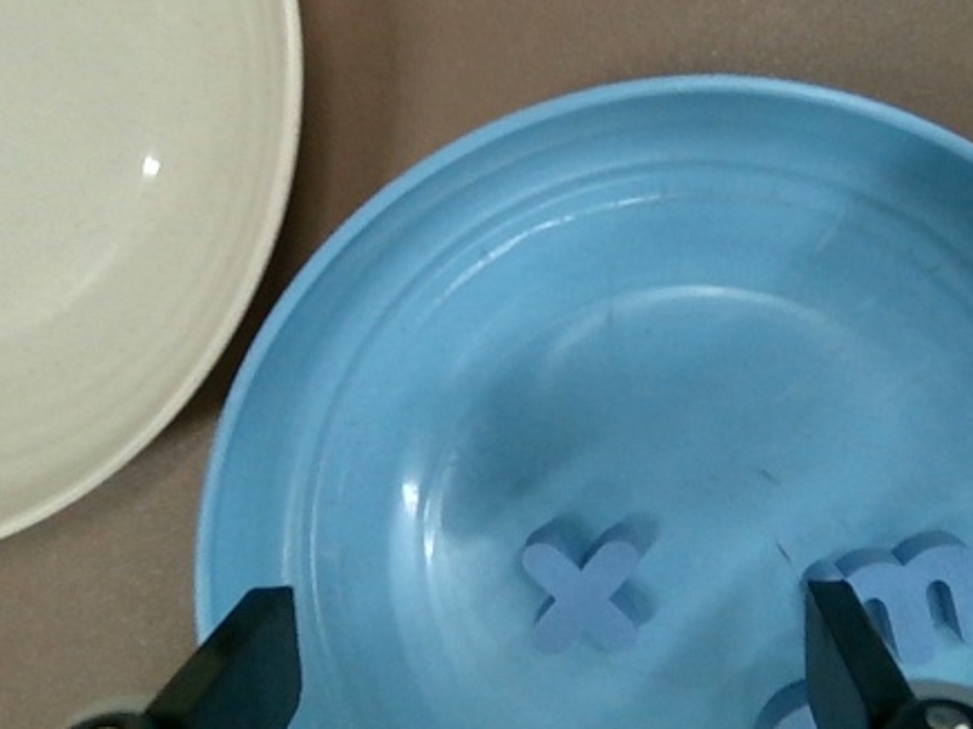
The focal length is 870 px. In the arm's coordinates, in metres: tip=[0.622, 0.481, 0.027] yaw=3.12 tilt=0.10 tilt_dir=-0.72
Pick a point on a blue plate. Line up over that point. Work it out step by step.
Blue plate: pixel (748, 326)
Going straight down, the gripper lands at: (560, 568)
Error right in the image ~ 0.040 m
Error up in the image ~ 0.050 m
Image right, in the arm's axes = (cos(yaw), sin(yaw)) = (cos(3.12), sin(3.12)) = (-1.000, 0.022)
Image up, in the arm's axes = (-sin(yaw), cos(yaw)) = (-0.022, -1.000)
Move = error right * image right + error up * image up = 0.040 * (-1.000, 0.022) + 0.050 * (-0.022, -1.000) = (-0.041, -0.049) m
Target = tip + move = (0.622, 0.481) + (-0.041, -0.049) = (0.581, 0.432) m
Distance to move = sqrt((-0.041)**2 + (-0.049)**2) = 0.064 m
Lined up to begin with (within 0.02 m)? 0.064 >= 0.02, so no
